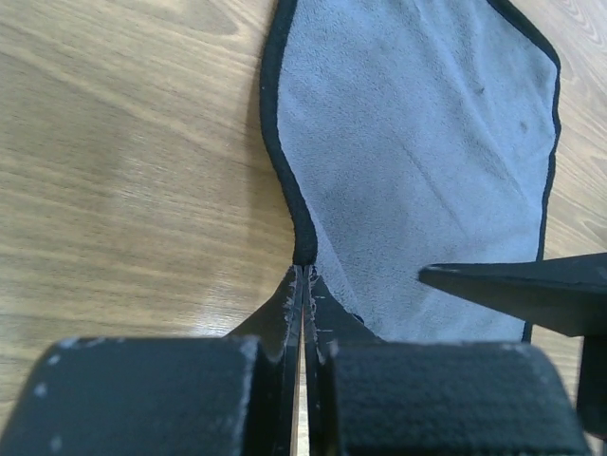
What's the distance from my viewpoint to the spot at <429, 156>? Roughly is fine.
approximately 10 inches

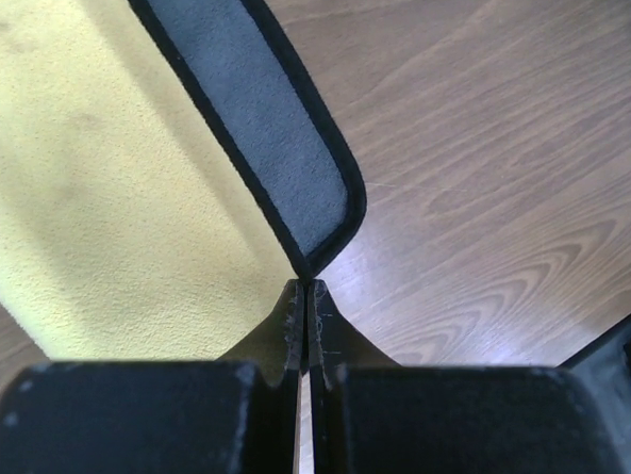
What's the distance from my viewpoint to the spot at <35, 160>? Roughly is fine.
approximately 7 inches

